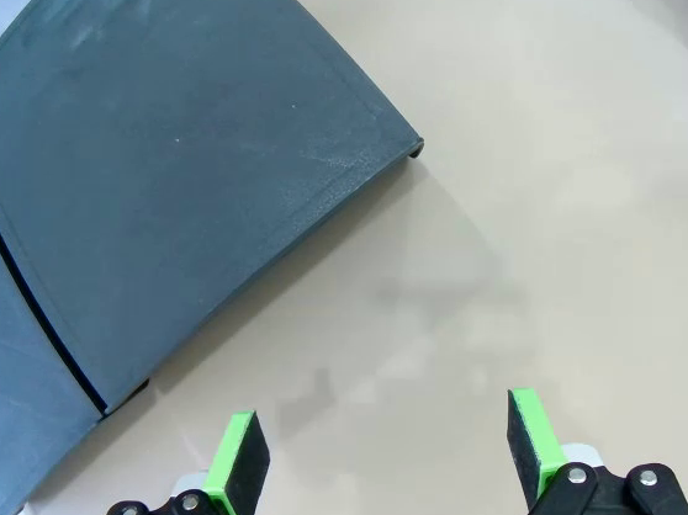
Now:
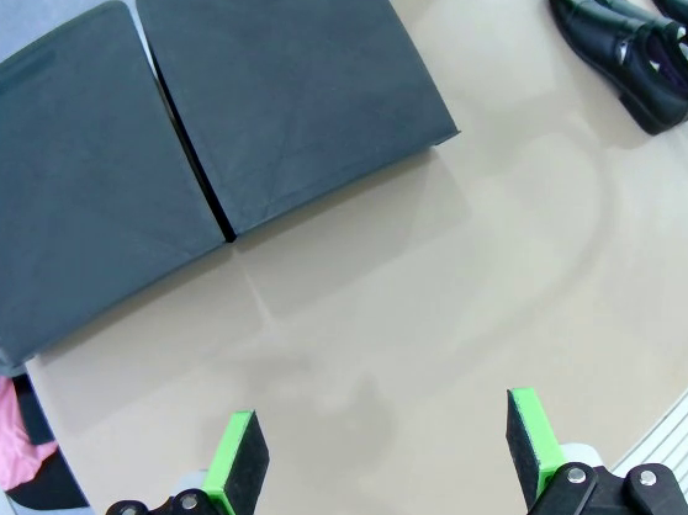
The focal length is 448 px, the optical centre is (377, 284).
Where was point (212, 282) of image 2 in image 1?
[145, 434]
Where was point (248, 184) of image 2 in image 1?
[99, 336]
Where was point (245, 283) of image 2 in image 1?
[179, 434]
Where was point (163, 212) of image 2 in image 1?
[34, 387]
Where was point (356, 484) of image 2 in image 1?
out of view
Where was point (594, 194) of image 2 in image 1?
out of view
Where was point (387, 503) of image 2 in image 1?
out of view
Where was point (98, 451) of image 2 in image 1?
out of view
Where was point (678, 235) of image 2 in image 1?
out of view
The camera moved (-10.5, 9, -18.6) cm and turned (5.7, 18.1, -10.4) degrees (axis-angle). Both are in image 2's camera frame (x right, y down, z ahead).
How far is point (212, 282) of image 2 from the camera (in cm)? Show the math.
Match in image 1: (145, 434)
Lens distortion: too large to triangulate
Depth: about 37.9 cm
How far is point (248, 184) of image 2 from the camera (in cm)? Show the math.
Match in image 1: (99, 336)
Lens distortion: too large to triangulate
Depth: about 33.1 cm
